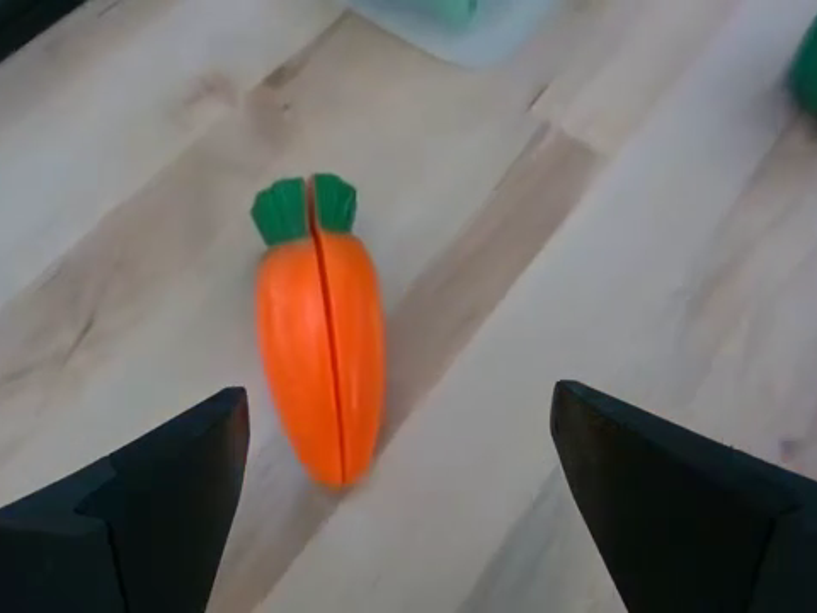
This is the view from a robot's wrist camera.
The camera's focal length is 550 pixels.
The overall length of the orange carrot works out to 9.0 centimetres.
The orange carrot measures 3.6 centimetres across.
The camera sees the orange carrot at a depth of 14.9 centimetres.
